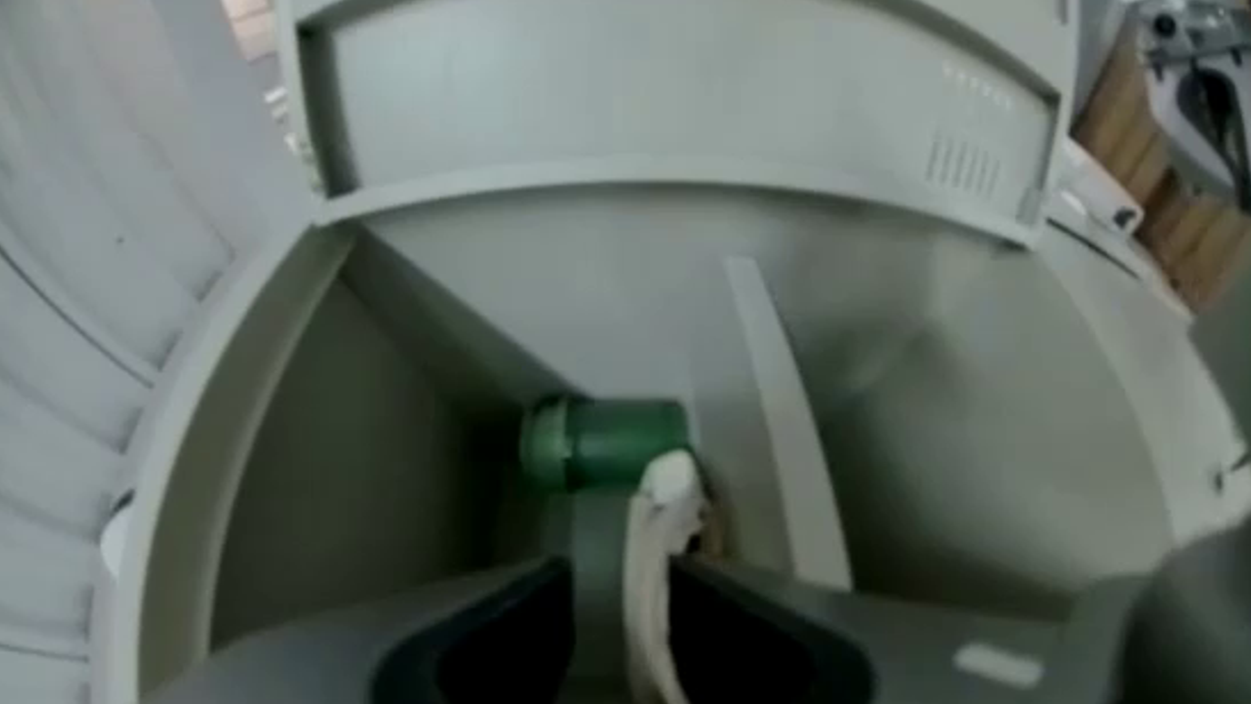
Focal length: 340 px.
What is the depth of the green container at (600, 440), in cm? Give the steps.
Physical size ≈ 8.2 cm
Edges: (604, 398), (604, 490)
Size in the image = 490 - 398 = 92 px
Distance from the camera = focal length × physical size / size in the image = 340 × 8.2 / 92 = 30.3 cm
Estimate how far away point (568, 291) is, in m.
0.21
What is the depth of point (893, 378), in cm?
28.2
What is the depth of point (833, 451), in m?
0.37
